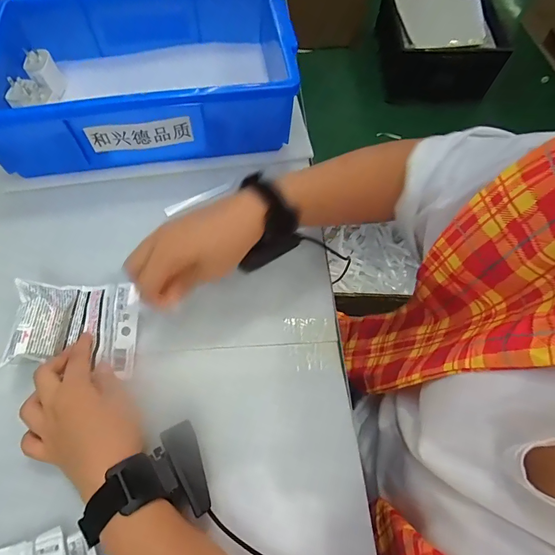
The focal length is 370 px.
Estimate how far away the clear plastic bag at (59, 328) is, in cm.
37.5
